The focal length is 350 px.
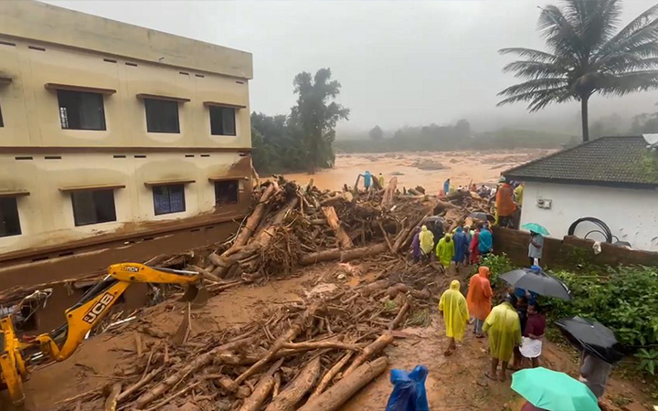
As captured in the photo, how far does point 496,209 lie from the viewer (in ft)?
41.0

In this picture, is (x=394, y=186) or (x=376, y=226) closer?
(x=376, y=226)

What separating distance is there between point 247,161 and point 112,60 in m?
6.99

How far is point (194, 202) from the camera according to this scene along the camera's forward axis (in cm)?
1611

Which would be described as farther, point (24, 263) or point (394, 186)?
point (394, 186)

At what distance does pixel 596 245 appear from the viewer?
8.62m

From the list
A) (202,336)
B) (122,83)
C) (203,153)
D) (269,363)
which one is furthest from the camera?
(203,153)

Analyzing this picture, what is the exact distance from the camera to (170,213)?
15367mm

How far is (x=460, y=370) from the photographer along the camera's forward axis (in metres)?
6.57

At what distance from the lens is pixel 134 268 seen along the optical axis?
25.7ft

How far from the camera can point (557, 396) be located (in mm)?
3717

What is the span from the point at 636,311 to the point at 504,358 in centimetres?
280

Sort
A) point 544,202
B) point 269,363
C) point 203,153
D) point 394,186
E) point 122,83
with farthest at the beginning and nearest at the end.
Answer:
point 394,186 → point 203,153 → point 122,83 → point 544,202 → point 269,363

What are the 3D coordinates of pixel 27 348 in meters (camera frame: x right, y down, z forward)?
(-5.96, 2.83, 6.91)

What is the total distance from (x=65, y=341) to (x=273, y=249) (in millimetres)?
7127

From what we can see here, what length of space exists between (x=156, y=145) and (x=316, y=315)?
34.2 feet

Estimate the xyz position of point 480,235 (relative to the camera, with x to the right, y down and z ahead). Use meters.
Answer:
(4.39, 0.86, 10.14)

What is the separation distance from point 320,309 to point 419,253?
4954 mm

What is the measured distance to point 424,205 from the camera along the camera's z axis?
57.5 ft

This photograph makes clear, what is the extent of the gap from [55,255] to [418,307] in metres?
12.7

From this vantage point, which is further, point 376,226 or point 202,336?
point 376,226

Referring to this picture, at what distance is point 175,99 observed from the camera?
14.8 meters

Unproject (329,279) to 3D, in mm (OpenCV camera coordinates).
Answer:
(17, 2756, 12922)
